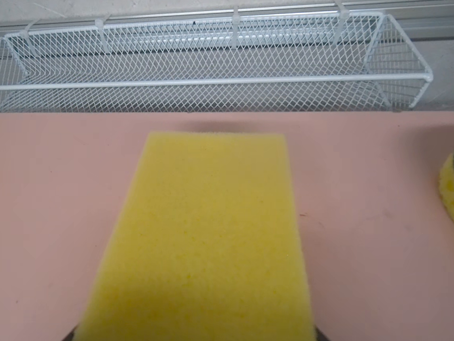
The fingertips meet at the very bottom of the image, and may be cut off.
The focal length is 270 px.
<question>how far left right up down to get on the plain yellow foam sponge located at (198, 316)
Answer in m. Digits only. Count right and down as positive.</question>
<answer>[-0.001, -0.021]</answer>
